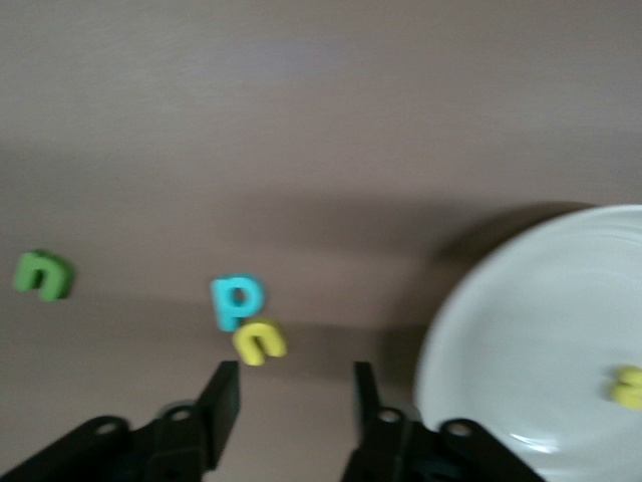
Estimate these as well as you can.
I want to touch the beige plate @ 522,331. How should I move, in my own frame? Right 4.9 inches / up 0.1 inches / forward 2.3 inches
